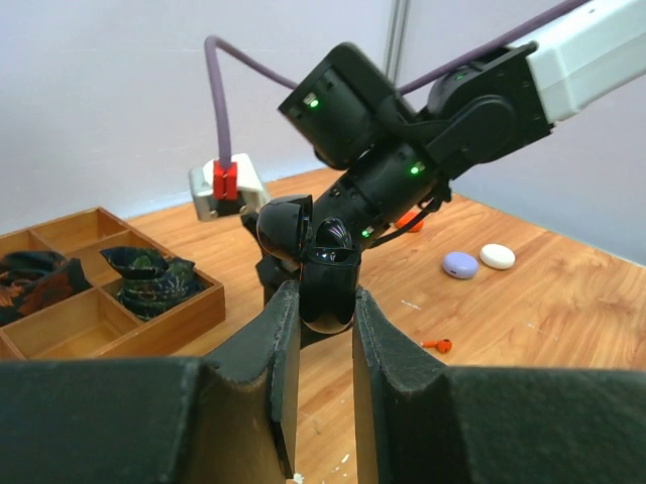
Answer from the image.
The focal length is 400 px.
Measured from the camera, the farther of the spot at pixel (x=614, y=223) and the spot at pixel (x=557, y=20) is the spot at pixel (x=614, y=223).
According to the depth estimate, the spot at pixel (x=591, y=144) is 700 mm from the camera.
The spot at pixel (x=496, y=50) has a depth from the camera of 268 mm.
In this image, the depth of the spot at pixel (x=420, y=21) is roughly 854 mm.
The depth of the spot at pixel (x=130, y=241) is 496 mm.
